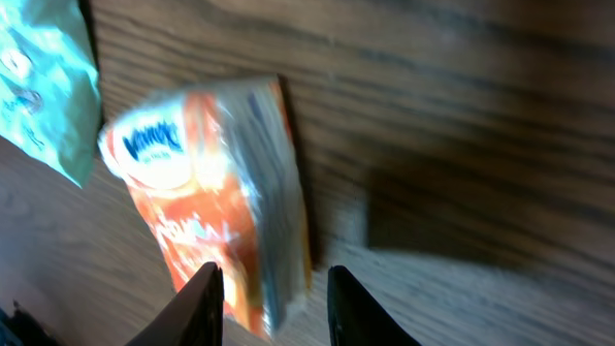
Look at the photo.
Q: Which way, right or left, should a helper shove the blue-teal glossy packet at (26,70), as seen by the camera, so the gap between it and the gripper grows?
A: left
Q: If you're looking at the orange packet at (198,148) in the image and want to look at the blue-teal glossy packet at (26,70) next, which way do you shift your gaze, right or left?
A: left
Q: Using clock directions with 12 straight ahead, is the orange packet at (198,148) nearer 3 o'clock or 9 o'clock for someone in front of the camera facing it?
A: 3 o'clock
